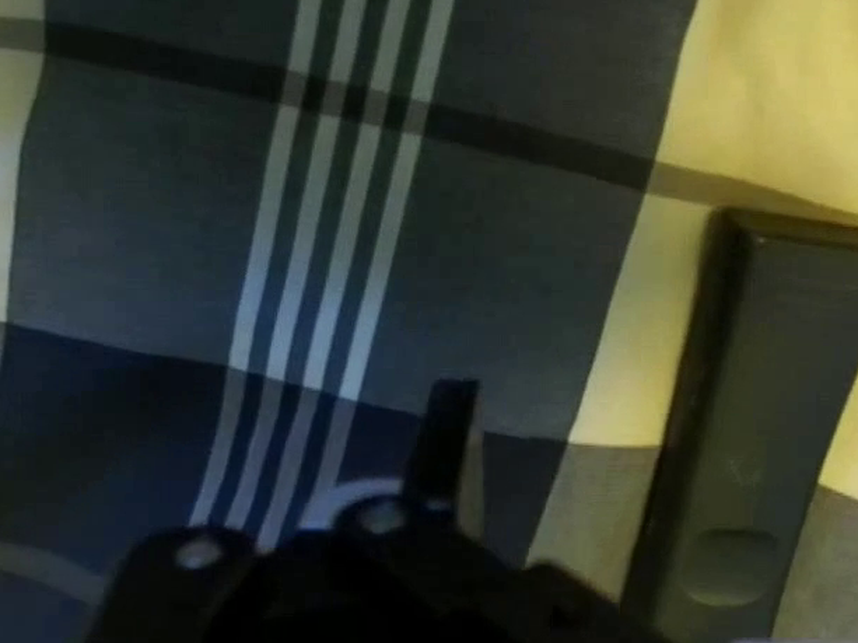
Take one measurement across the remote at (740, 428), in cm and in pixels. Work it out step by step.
Real size ≈ 4.8 cm
Edge pixels: (669, 412), (827, 449)
Apparent size = √((827 − 669)² + (449 − 412)²) = 162 px
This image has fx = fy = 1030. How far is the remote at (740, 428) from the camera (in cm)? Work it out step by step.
Depth = focal length × real size ÷ apparent size = 1030 × 4.8 ÷ 162 = 30.5 cm
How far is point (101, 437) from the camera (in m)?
0.29
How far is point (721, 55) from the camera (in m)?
0.27
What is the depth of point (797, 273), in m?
0.27
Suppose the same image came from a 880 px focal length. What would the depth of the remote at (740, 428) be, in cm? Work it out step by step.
Depth = focal length × real size ÷ apparent size = 880 × 4.8 ÷ 162 = 26.1 cm
